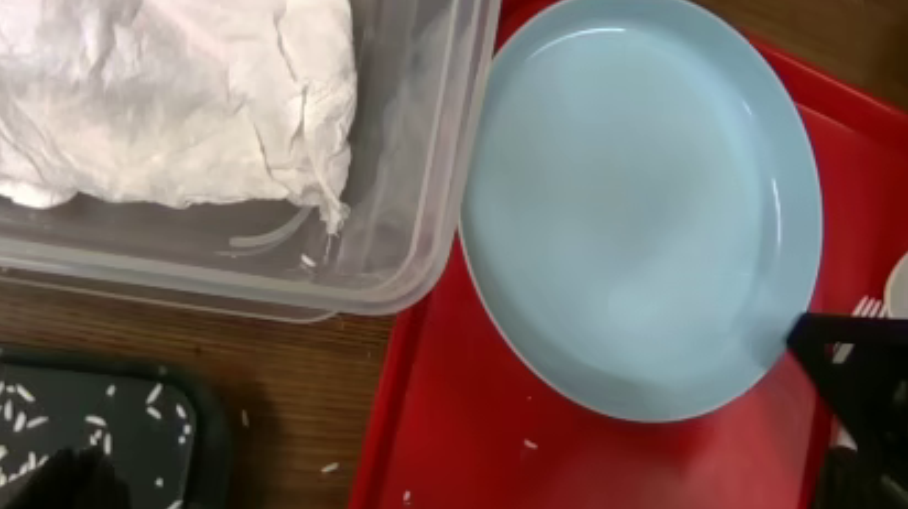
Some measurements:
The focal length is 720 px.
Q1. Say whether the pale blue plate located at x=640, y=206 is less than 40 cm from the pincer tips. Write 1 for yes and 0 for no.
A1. 1

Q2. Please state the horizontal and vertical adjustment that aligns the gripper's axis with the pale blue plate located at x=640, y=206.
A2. right 7.7 cm and down 5.9 cm

